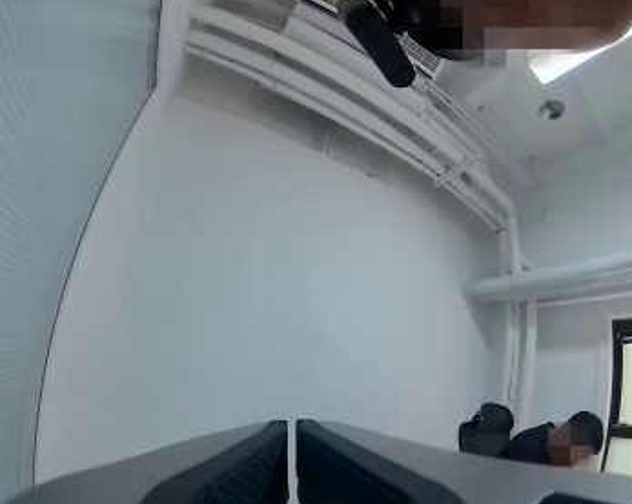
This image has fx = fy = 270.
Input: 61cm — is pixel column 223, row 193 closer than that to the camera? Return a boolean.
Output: false
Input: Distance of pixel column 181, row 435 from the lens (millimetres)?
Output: The camera is 978mm from pixel column 181, row 435.
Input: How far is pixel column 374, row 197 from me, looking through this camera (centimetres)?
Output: 199cm or so.
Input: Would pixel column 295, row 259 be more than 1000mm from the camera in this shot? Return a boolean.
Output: true
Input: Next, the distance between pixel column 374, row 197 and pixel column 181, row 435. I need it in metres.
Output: Somewhere around 1.89m.
